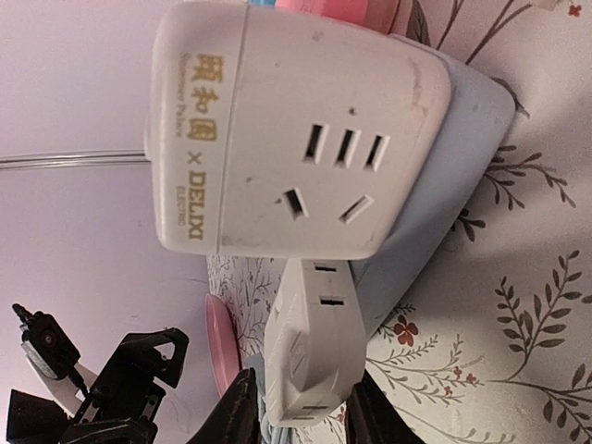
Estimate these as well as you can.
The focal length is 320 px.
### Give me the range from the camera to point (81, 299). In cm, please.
64.9

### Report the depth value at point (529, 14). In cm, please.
6.0

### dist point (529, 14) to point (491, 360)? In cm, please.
10.7

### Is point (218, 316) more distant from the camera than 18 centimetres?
Yep

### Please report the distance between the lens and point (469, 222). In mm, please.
93

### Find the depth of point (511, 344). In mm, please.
75

